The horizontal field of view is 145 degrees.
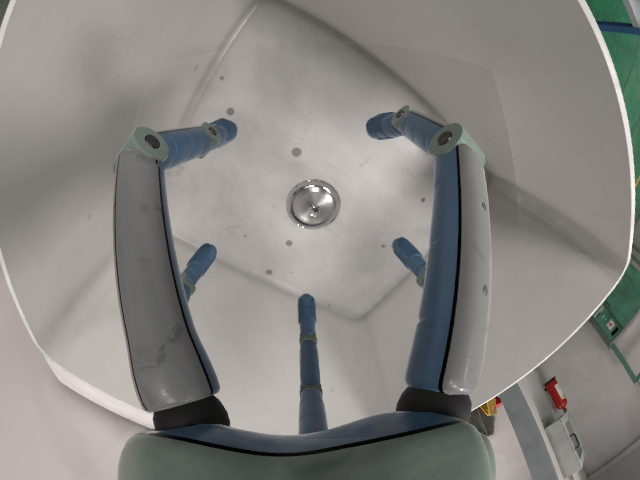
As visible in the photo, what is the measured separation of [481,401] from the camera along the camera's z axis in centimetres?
25.8

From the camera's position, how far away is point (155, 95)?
20.6cm

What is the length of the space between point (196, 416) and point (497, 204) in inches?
19.53

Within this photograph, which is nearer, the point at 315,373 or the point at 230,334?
the point at 315,373

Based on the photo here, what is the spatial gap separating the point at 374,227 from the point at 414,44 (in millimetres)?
312

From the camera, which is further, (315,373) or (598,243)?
(598,243)

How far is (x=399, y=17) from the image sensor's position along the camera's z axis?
160 millimetres

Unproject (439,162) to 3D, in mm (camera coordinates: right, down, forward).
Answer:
(34, -22, 64)

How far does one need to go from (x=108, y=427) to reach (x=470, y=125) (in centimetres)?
69.1

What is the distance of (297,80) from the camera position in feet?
1.013

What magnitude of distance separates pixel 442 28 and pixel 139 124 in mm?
313

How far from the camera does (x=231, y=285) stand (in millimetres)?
435

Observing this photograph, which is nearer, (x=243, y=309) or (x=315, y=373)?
(x=315, y=373)

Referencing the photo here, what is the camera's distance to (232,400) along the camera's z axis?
282 millimetres

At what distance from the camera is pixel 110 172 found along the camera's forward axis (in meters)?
0.204

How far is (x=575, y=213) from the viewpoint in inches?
8.09

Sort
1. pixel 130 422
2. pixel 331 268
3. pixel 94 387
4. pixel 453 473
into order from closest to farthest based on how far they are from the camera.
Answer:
1. pixel 453 473
2. pixel 94 387
3. pixel 130 422
4. pixel 331 268

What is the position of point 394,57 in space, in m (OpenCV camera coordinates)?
(0.095, -0.232, 0.254)

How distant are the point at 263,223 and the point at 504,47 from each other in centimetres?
40.8

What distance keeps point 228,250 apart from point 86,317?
281mm

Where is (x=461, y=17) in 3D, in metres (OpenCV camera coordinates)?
(0.101, -0.159, 0.110)

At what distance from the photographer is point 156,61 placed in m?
0.166

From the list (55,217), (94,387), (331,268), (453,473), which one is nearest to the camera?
(453,473)
